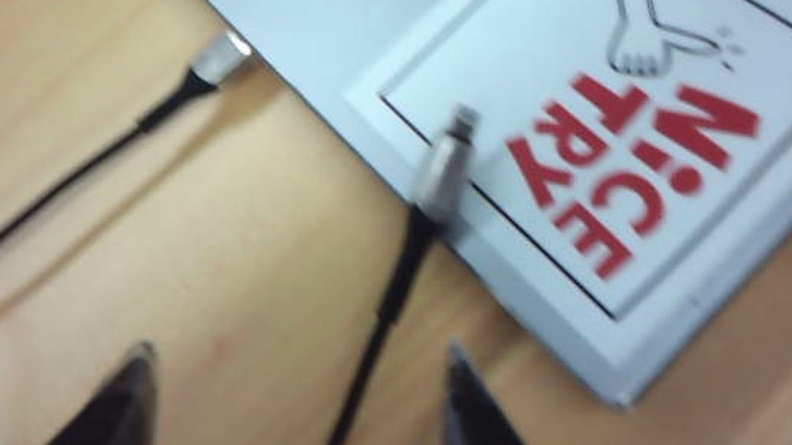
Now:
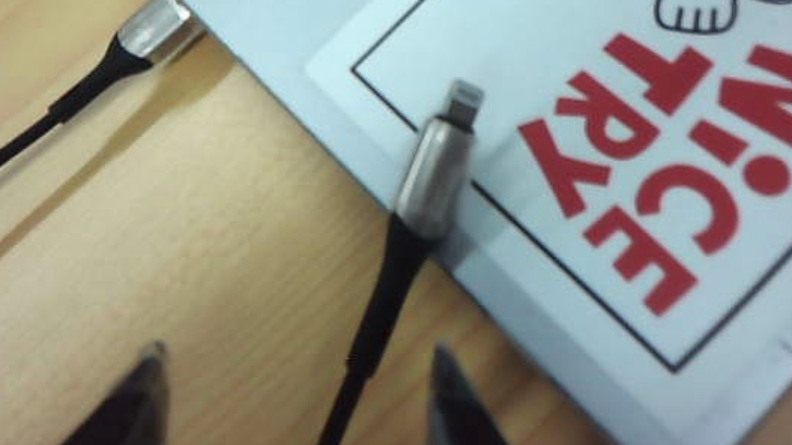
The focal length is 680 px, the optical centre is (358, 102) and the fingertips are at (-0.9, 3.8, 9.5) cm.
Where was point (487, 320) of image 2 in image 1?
[481, 286]
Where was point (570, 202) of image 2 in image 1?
[542, 198]
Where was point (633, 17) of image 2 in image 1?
[592, 60]
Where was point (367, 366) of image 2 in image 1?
[392, 315]
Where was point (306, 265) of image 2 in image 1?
[342, 247]
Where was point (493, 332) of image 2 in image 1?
[486, 295]
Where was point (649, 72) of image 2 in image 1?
[603, 103]
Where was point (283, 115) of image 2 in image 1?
[324, 130]
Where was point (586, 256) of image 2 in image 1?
[554, 237]
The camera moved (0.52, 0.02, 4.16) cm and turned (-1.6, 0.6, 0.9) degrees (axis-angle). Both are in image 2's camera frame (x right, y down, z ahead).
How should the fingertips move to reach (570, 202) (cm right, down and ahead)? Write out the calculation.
Match in image 1: (542, 198)
Lens distortion: small
Without the rotation = (542, 198) rotated by (1.6, -0.6, -0.9) degrees = (535, 176)
Shift in x = 535 - 570 = -35 px
Pixels from centre = 535 - 358 = 177 px
Depth = (focal length · move right - pixels from centre · move ahead) / shift = (680 · 0.52 - 177 · 4.16) / (-35) = (353.6 - 736.32) / (-35) = -382.72 / (-35) = 10.9 cm
Right of the camera = (x - centre x) · depth / focal length = (570 - 358) · 10.9 / 680 = 3.4 cm
Down from the camera = (y - centre y) · depth / focal length = (202 - 102) · 10.9 / 680 = 1.6 cm
Offset = (right, down, depth) - fingertips = (3.4, 1.6, 10.9) - (-0.9, 3.8, 9.5) = (4.3, -2.2, 1.4) cm
Would the fingertips close on that exact spot? no
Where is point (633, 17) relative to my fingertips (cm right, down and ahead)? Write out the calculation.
Match in image 1: (592, 60)
Lens distortion: small
Without the rotation = (592, 60) rotated by (1.6, -0.6, -0.9) degrees = (584, 37)
Shift in x = 584 - 633 = -49 px
Pixels from centre = 584 - 358 = 226 px
Depth = (focal length · move right - pixels from centre · move ahead) / shift = (680 · 0.52 - 226 · 4.16) / (-49) = (353.6 - 940.16) / (-49) = -586.56 / (-49) = 12.0 cm
Right of the camera = (x - centre x) · depth / focal length = (633 - 358) · 12.0 / 680 = 4.9 cm
Down from the camera = (y - centre y) · depth / focal length = (17 - 102) · 12.0 / 680 = -1.5 cm
Offset = (right, down, depth) - fingertips = (4.9, -1.5, 12.0) - (-0.9, 3.8, 9.5) = (5.8, -5.3, 2.5) cm
Would the fingertips close on that exact spot? no
